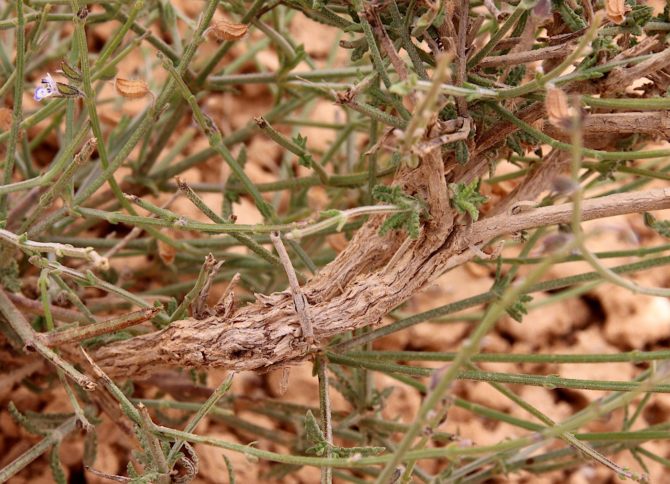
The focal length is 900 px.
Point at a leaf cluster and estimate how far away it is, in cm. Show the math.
Location: (403, 205)
Edge pixels: (378, 185), (418, 236)
Apparent size = sqrt((418 - 378)^2 + (236 - 185)^2) = 65 px
Physical size: about 1.3 cm
Depth = focal length * physical size / apparent size = 900 * 1.3 / 65 = 18.0 cm
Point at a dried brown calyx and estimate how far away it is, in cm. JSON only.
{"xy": [557, 108], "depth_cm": 16.7}
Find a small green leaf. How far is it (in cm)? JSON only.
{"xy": [467, 197], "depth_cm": 18.4}
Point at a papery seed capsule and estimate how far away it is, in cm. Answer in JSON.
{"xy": [228, 30], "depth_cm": 20.3}
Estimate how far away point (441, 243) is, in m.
0.19
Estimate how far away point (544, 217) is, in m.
0.19
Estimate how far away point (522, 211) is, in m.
0.19
